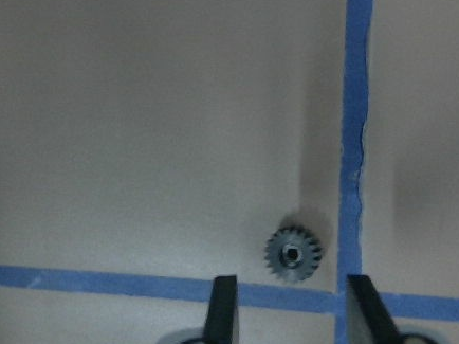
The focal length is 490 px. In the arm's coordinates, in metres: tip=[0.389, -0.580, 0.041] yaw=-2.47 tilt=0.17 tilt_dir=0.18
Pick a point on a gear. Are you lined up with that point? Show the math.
Gear: at (293, 250)
Going straight down, the gripper lands at: (300, 268)
Offset right in the image: about -0.003 m
Offset up in the image: about 0.007 m
Image right, in the arm's axes = (cos(yaw), sin(yaw)) = (cos(-2.47), sin(-2.47)) = (-0.783, -0.622)
Image up, in the arm's axes = (-sin(yaw), cos(yaw)) = (0.622, -0.783)
Move = offset right * image right + offset up * image up = -0.003 * (-0.783, -0.622) + 0.007 * (0.622, -0.783) = (0.007, -0.004) m
Goal = tip + move = (0.389, -0.580) + (0.007, -0.004) = (0.396, -0.584) m
Distance to move = sqrt(0.007^2 + (-0.004)^2) = 0.008 m
Lined up (within 0.02 m)? 0.008 < 0.02, so yes
